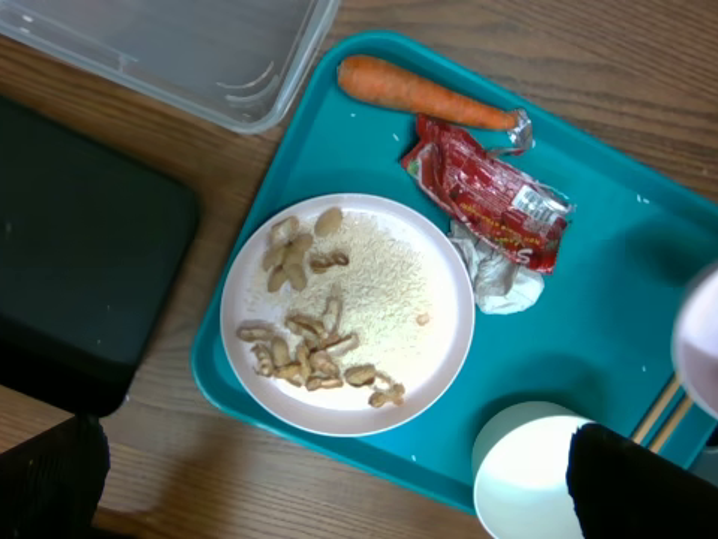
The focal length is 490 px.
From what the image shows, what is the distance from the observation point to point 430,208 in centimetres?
36.4

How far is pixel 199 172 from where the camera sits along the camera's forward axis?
1.142ft

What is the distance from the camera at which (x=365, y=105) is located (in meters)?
0.343

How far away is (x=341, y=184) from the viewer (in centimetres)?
35.5

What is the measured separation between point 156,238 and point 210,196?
0.051 meters

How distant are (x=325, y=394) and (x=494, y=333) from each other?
0.142 meters

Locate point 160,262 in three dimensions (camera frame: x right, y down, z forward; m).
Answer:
(-0.148, -0.005, 0.356)

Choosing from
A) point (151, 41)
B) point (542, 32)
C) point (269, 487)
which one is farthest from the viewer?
point (269, 487)

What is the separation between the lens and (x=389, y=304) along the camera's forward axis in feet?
1.195

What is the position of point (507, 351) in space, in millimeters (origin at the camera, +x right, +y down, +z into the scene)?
(119, 65, 394)

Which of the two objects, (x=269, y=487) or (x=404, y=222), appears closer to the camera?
(x=404, y=222)

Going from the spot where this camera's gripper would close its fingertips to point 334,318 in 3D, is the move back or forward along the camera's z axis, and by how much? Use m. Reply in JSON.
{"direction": "forward", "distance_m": 0.268}

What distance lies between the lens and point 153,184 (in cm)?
34.4

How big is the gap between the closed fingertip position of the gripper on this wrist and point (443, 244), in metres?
0.270

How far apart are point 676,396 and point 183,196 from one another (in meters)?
0.429

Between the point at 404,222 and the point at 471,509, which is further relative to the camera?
the point at 471,509

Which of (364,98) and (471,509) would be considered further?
(471,509)

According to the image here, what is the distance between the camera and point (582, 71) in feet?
1.167

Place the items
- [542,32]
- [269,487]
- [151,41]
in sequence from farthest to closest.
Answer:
[269,487], [542,32], [151,41]

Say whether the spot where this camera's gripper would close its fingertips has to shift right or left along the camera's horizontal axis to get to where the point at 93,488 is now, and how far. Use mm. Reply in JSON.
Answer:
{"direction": "left", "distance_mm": 45}

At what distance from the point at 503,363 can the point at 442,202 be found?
0.144 meters

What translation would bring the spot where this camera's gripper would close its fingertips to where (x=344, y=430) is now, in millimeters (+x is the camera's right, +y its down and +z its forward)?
(-6, 91, 283)

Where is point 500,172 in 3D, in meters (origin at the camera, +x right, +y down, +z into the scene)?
(0.100, -0.069, 0.350)

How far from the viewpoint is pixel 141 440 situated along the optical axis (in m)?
0.388

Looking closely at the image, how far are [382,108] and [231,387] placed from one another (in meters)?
0.238

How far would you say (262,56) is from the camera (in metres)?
0.332

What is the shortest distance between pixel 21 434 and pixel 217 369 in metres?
0.172
